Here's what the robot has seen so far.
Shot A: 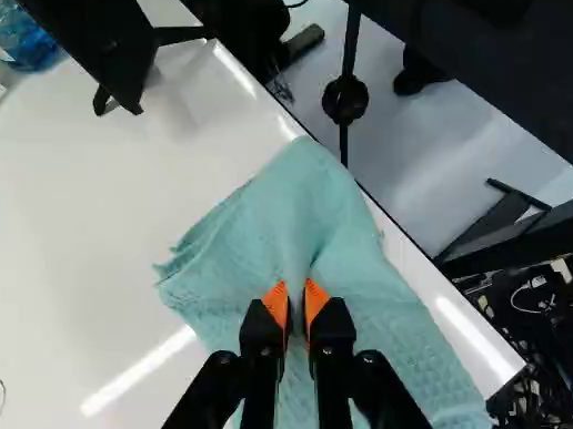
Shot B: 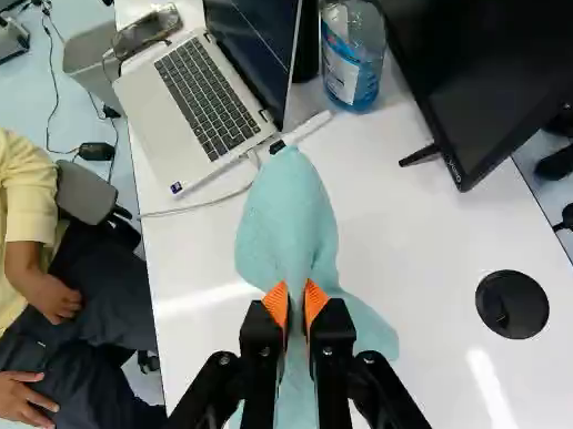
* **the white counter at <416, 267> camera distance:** 362 mm
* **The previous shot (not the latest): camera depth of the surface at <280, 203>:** 218 mm
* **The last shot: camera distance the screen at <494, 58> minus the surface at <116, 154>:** -1330 mm
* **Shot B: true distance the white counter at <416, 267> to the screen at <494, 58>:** 245 mm
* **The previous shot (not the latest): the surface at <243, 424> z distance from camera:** 89 mm
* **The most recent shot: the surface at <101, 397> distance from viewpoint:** 584 mm
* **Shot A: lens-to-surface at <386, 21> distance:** 283 mm
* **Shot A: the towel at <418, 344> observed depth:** 170 mm
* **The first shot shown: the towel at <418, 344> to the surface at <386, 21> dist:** 303 mm
